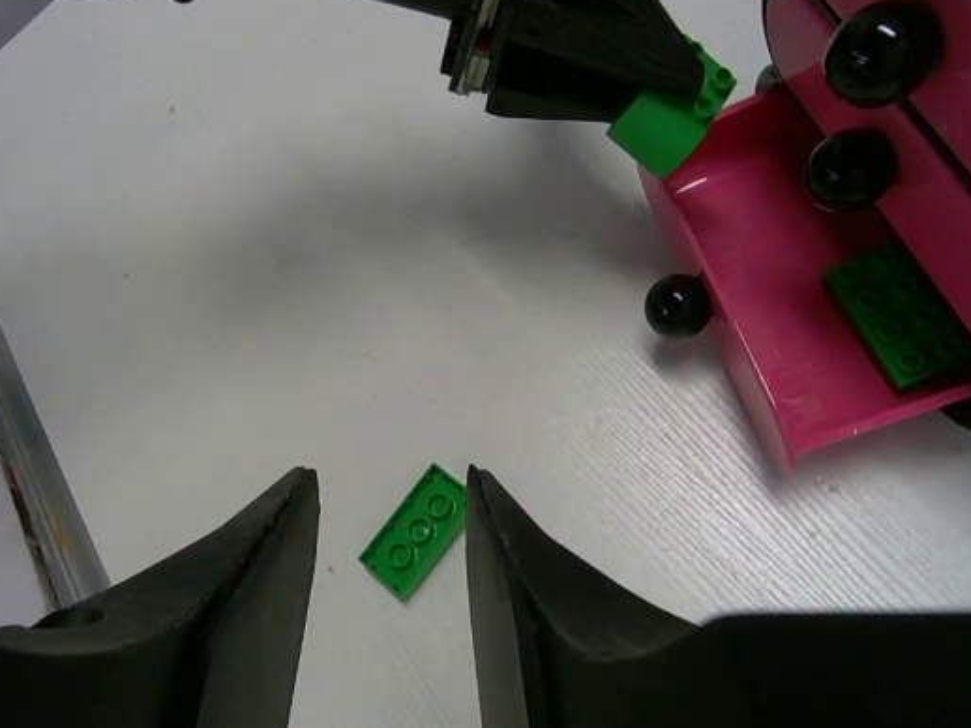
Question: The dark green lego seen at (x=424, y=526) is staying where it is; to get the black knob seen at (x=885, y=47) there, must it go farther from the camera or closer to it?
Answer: farther

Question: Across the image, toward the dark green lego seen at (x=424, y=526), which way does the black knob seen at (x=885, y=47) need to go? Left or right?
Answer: left

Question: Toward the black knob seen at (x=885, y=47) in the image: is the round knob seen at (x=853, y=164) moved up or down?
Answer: up

